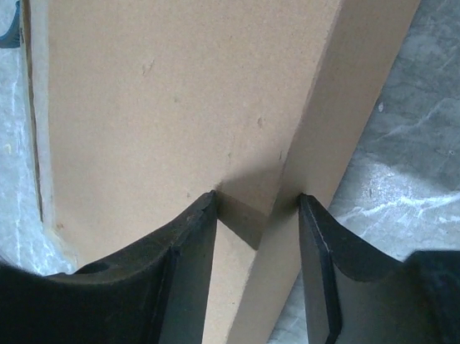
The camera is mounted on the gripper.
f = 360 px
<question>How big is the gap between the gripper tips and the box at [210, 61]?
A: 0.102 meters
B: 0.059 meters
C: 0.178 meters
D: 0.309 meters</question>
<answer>B</answer>
